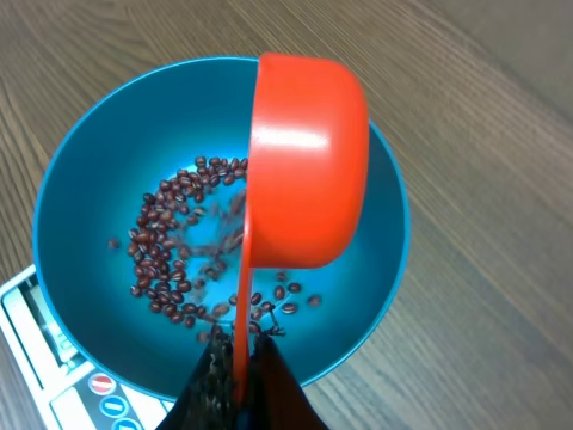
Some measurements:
Weighing the point at (217, 81) against the point at (51, 169) for camera distance, the nearer is the point at (51, 169).
The z-distance from the camera to the point at (522, 300) is 27cm.
The distance between the lens and the point at (123, 305) is 20cm.
The straight-line distance between the point at (449, 269) and the point at (51, 169) is 25cm.
Seen from the camera, the point at (449, 269) lies at a depth of 28cm.
The range from the camera to the point at (395, 49) is 35cm.
The distance between the lens and the point at (69, 269) is 17cm.
